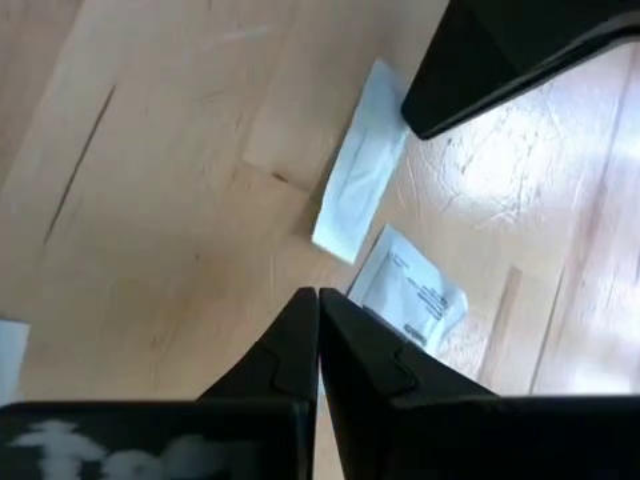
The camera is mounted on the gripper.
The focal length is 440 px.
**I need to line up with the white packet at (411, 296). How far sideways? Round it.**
right 3 cm

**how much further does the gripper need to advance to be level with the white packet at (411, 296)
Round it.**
4 cm

